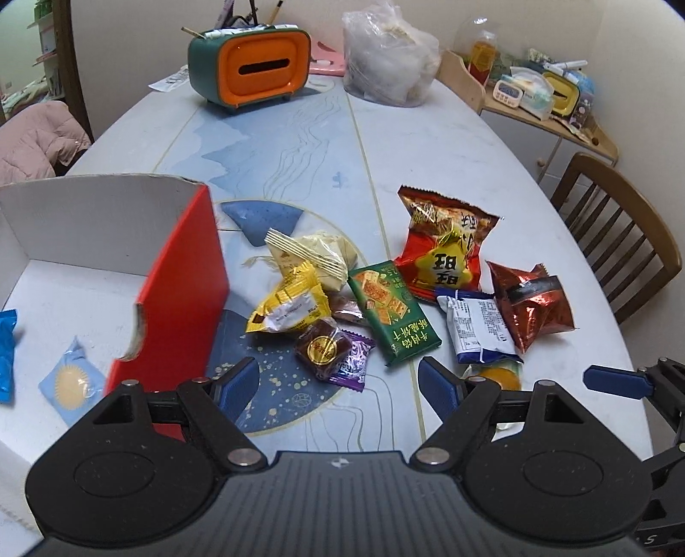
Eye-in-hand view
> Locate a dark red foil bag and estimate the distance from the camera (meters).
531,304, 0.232 m
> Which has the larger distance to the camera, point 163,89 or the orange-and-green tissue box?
point 163,89
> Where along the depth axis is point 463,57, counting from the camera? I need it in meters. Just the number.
0.688
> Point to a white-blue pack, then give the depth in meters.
475,326, 0.240 m
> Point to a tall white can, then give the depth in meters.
Not found.
